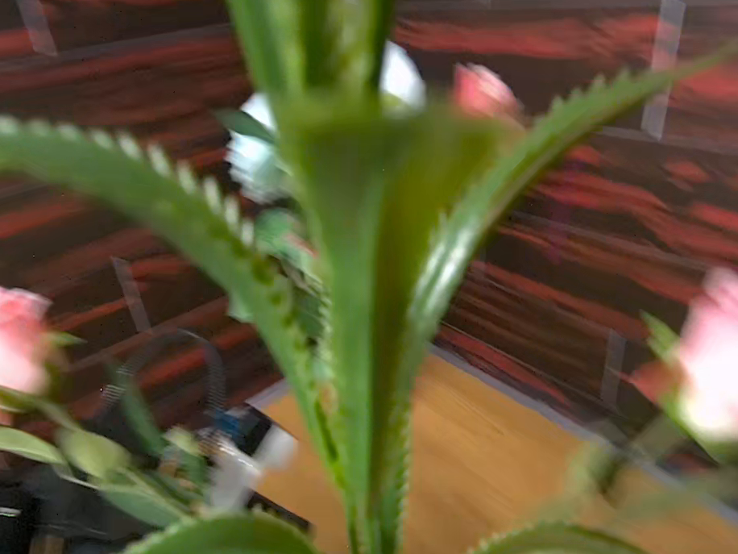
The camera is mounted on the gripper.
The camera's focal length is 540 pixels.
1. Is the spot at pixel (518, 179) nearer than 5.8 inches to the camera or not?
yes
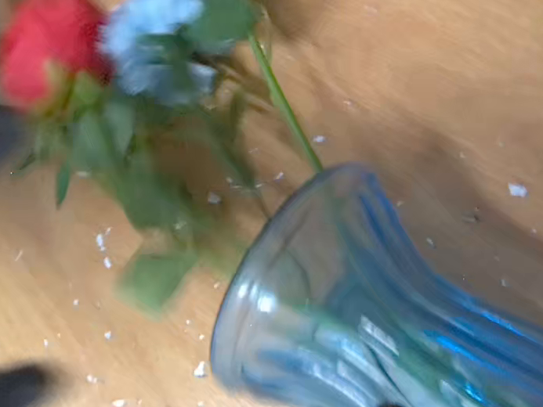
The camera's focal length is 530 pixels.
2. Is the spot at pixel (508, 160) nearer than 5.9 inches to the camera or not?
no
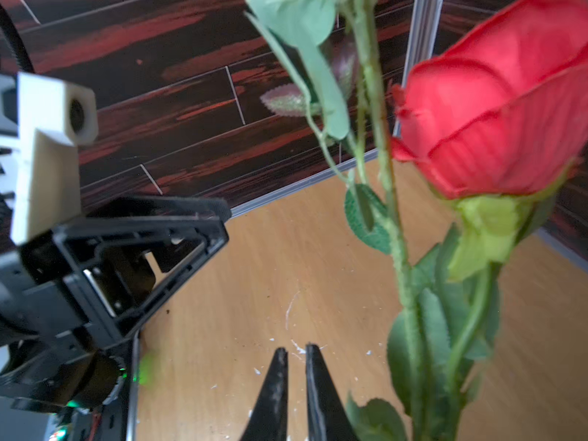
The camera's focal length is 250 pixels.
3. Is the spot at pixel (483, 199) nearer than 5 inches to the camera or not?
yes
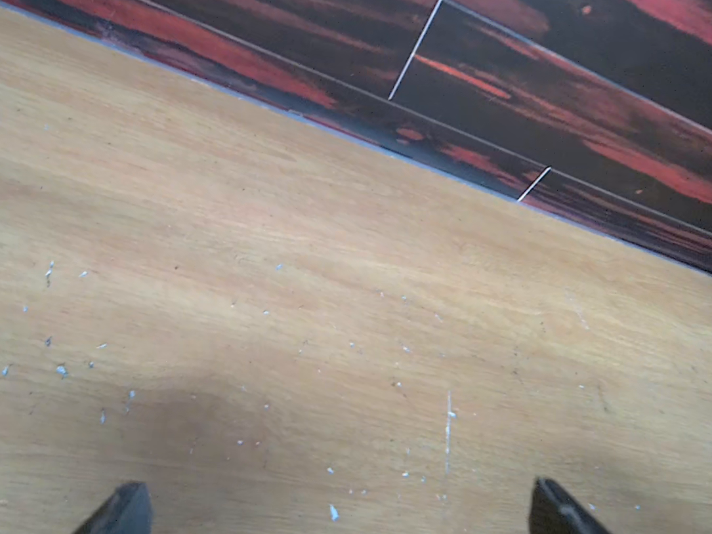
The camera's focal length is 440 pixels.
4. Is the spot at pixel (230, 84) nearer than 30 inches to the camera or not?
yes
